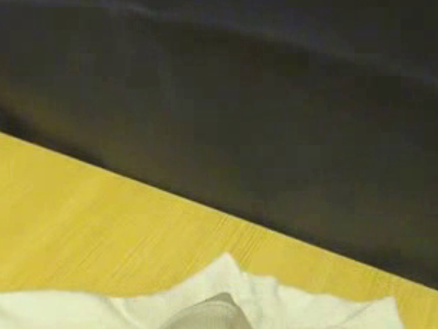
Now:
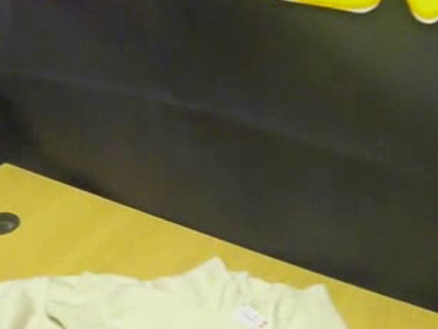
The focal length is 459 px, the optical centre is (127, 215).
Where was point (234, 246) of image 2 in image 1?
[249, 224]
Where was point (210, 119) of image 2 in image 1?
[205, 36]
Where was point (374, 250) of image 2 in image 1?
out of view
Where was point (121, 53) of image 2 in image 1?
out of view
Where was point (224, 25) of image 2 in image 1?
out of view
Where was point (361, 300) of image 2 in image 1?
out of view
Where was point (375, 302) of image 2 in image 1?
out of view
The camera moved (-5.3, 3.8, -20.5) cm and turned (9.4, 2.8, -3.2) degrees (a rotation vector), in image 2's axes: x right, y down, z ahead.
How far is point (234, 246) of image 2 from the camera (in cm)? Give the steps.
In image 1: (249, 224)
Lens distortion: too large to triangulate
Depth by eye ~ 61.2 cm
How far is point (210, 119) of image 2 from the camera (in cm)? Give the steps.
In image 1: (205, 36)
Lens distortion: too large to triangulate
Depth by eye ~ 55.2 cm
